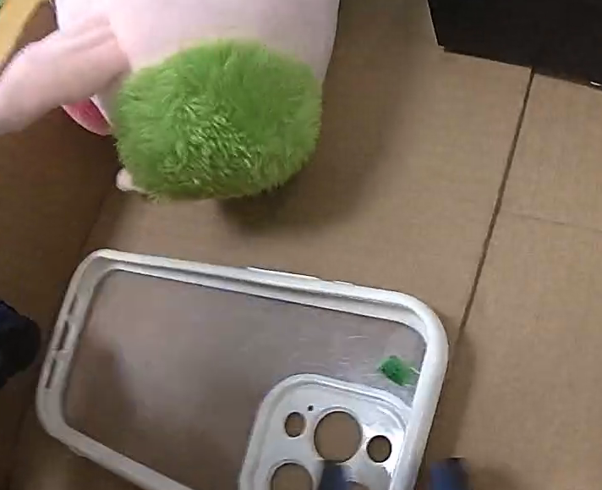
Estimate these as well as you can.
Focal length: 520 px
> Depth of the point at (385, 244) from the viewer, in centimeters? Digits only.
14.7
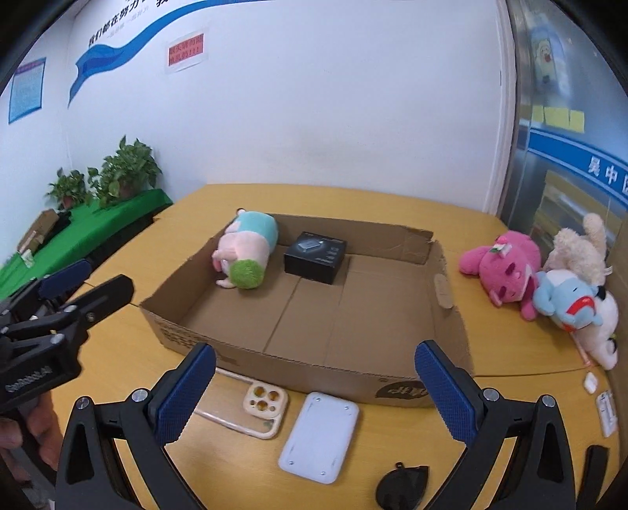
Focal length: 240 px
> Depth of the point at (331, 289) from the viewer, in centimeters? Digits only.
44.8
